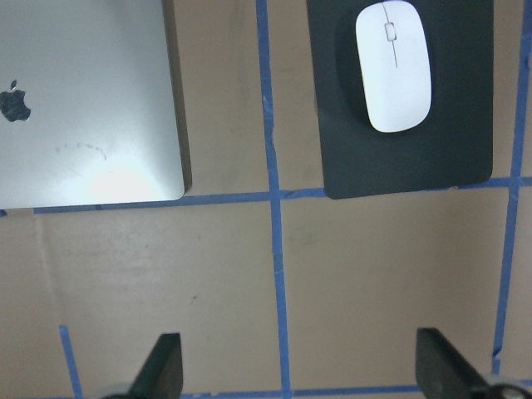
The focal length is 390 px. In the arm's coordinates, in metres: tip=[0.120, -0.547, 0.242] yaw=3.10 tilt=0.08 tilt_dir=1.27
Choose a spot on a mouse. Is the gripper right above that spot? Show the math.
Mouse: at (391, 32)
Where the gripper would land: (284, 212)
Gap right in the image: about 0.092 m
Gap up in the image: about 0.163 m
Image right, in the arm's axes = (cos(yaw), sin(yaw)) = (cos(3.10), sin(3.10)) = (-0.999, 0.042)
Image up, in the arm's axes = (-sin(yaw), cos(yaw)) = (-0.042, -0.999)
Move = gap right * image right + gap up * image up = 0.092 * (-0.999, 0.042) + 0.163 * (-0.042, -0.999) = (-0.099, -0.159) m
Target = tip + move = (0.120, -0.547) + (-0.099, -0.159) = (0.021, -0.706) m
Distance to move = sqrt((-0.099)^2 + (-0.159)^2) = 0.187 m
Lined up (within 0.02 m)? 0.187 >= 0.02, so no
